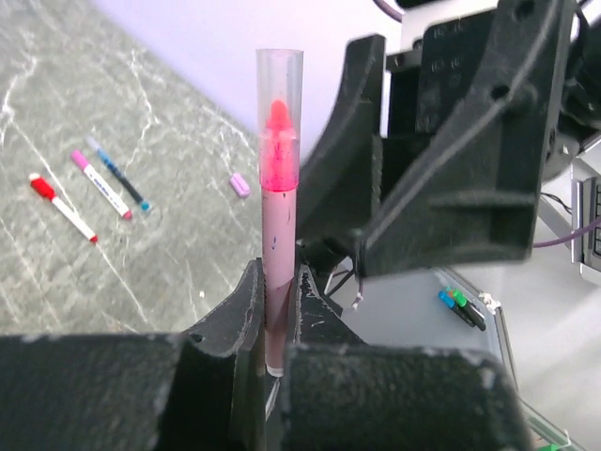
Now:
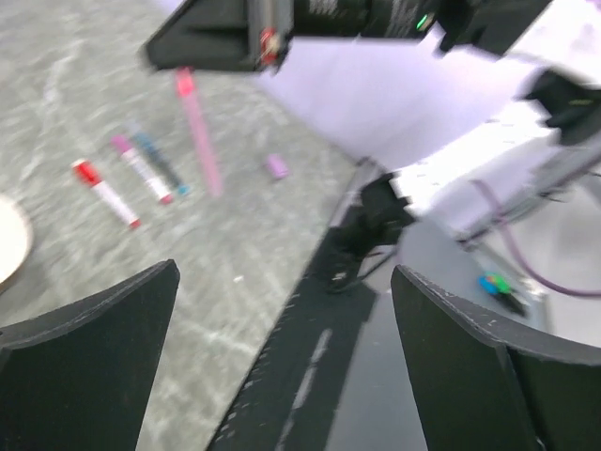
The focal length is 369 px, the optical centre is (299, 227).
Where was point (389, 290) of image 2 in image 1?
[354, 304]
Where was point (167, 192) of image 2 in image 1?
[128, 208]
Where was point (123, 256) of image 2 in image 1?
[81, 271]
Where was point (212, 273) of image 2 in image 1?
[175, 289]
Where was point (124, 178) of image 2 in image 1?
[83, 193]
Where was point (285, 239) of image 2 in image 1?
[250, 255]
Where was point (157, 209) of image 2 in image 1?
[117, 225]
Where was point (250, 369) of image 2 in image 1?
hidden
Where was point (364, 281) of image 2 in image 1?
[331, 298]
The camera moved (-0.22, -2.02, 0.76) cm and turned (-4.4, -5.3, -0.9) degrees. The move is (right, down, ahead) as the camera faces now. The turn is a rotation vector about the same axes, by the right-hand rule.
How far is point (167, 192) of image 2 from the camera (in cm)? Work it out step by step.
Same point in image 1: (128, 208)
Lens distortion: small
Without the rotation = (128, 208) rotated by (4.4, 5.3, 0.9) degrees = (167, 178)
Disparity in y = 178 − 192 = -14 px
Pixels from centre = 178 − 227 = -49 px
Depth = (focal length × move down − pixels from centre × move ahead) / disparity = (369 × (-2.02) − (-49) × 0.76) / (-14) = (-745.38 − (-37.24)) / (-14) = -708.14 / (-14) = 50.6 cm
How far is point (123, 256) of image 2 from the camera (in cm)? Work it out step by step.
Same point in image 1: (81, 271)
Lens distortion: small
Without the rotation = (81, 271) rotated by (4.4, 5.3, 0.9) degrees = (125, 238)
Disparity in y = 238 − 256 = -18 px
Pixels from centre = 238 − 227 = 11 px
Depth = (focal length × move down − pixels from centre × move ahead) / disparity = (369 × (-2.02) − 11 × 0.76) / (-18) = (-745.38 − 8.36) / (-18) = -753.74 / (-18) = 41.9 cm
